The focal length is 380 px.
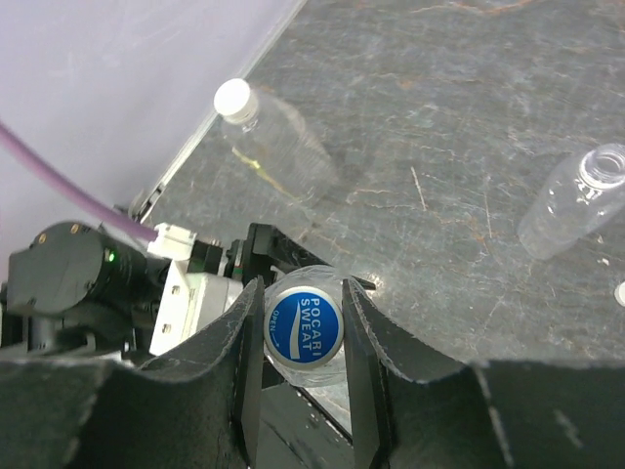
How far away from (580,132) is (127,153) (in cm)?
69.5

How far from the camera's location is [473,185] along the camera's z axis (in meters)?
0.504

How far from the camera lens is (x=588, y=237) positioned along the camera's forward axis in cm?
44.4

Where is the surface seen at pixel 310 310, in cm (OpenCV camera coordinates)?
(0.0, 2.3, 11.9)

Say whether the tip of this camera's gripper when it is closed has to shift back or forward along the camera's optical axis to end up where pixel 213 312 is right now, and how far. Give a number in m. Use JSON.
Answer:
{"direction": "forward", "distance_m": 0.047}

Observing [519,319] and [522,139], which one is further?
[522,139]

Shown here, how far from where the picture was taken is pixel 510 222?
47.8cm

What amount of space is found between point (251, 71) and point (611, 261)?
61.0 centimetres

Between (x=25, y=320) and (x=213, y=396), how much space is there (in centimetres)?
33.1

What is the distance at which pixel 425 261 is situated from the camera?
501 millimetres

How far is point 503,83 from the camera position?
0.524 metres

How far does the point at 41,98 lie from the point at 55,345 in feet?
1.394

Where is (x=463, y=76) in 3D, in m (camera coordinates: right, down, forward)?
(0.220, -0.228, 0.546)

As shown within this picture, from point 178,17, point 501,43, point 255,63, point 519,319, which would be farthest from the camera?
point 255,63

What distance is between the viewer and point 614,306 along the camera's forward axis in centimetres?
41.9

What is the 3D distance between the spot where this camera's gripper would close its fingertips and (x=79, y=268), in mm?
154

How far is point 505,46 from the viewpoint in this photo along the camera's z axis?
536mm

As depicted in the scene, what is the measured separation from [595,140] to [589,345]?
24.8 cm

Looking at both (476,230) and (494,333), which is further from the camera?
(476,230)

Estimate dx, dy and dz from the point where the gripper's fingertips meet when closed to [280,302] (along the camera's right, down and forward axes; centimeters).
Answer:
(-0.8, 0.1, -2.8)

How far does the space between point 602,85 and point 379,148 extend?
0.288m

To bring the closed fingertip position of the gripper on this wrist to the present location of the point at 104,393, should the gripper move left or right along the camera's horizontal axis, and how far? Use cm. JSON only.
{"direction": "left", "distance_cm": 1.6}

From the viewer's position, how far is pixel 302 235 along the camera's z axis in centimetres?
57.0

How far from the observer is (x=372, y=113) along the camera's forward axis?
0.580 m

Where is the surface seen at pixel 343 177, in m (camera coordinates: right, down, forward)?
(0.048, -0.086, 0.571)

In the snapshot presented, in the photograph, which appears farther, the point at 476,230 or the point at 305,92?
the point at 305,92

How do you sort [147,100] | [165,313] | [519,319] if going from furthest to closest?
[147,100] > [519,319] > [165,313]
